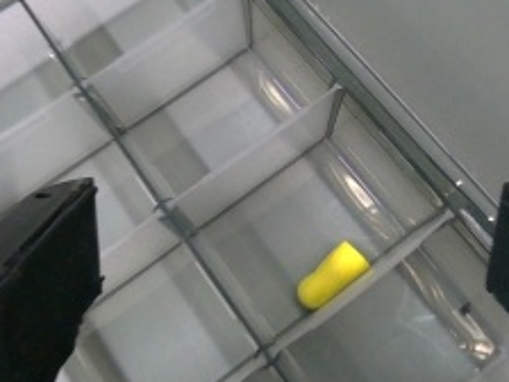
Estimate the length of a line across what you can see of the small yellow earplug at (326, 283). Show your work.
Real size ≈ 2.4 cm
Edge pixels: (305, 305), (358, 252)
Size in pixels = sqrt((358 - 305)^2 + (305 - 252)^2) = 75 px
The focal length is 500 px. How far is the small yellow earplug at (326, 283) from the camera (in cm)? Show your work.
Depth = focal length * real size / size in pixels = 500 * 2.4 / 75 = 16.0 cm
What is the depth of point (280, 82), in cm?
19.2
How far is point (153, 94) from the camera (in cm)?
18.1
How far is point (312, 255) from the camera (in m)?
0.172
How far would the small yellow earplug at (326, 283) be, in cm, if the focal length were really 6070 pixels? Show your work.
Depth = focal length * real size / size in pixels = 6070 * 2.4 / 75 = 194.2 cm
